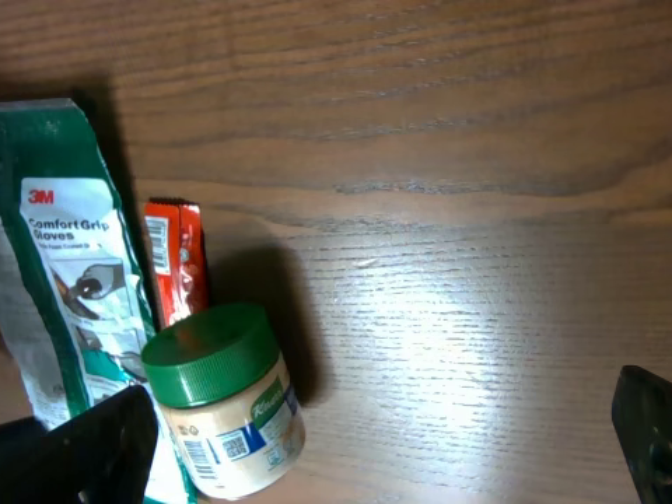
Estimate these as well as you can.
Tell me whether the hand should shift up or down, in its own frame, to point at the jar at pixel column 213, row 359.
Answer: The gripper should go down.
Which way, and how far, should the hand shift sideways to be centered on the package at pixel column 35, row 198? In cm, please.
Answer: About 19 centimetres to the left, I think.
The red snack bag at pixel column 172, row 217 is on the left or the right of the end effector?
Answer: Pretty sure it's left.
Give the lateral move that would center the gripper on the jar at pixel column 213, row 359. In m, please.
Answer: 0.07 metres to the left or so.
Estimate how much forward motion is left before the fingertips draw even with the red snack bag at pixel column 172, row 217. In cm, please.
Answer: Close to 16 centimetres.
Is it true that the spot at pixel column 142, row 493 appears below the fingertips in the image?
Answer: Yes.
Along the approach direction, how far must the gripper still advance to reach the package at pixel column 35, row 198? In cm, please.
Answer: That'd be 17 centimetres.
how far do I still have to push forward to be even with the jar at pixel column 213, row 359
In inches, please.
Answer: 4 inches from the fingertips.
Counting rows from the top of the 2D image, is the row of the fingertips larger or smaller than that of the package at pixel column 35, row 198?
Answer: The row number is larger for the fingertips.
